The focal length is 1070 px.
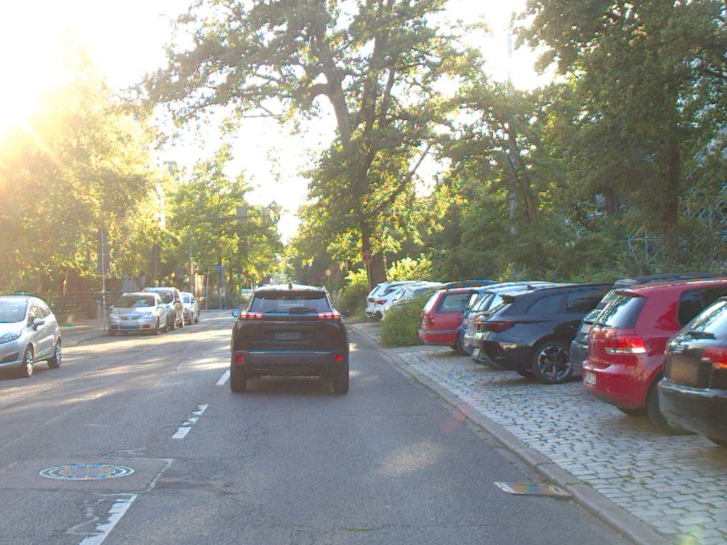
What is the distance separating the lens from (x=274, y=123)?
4826 centimetres

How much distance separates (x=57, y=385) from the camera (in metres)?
17.1

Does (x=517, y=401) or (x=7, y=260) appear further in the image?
(x=7, y=260)

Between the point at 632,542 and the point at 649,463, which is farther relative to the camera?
the point at 649,463

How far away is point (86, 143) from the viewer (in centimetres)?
3953

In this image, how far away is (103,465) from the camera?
8.82m

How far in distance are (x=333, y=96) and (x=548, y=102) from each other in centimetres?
1074

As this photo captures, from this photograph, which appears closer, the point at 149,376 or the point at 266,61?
the point at 149,376

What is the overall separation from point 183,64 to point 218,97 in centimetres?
215

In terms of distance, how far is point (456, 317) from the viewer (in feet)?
78.9

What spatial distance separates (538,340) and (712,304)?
681 centimetres

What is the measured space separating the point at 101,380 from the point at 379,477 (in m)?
9.97

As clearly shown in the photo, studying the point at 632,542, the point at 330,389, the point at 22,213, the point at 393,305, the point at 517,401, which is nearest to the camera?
the point at 632,542

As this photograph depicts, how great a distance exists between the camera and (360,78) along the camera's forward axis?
43.0m

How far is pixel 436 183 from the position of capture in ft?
146

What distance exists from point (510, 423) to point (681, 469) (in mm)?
3634

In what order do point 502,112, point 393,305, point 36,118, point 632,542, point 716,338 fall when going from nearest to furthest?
point 632,542 → point 716,338 → point 393,305 → point 502,112 → point 36,118

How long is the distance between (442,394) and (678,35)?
672 cm

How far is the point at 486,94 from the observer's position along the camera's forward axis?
1377 inches

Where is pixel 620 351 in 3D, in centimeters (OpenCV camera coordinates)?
(266, 78, 1117)

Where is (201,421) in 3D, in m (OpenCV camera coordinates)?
(-1.83, 1.60, 11.97)

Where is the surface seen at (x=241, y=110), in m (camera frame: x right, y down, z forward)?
(-4.97, -6.26, 43.23)

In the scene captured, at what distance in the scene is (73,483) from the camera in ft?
26.2
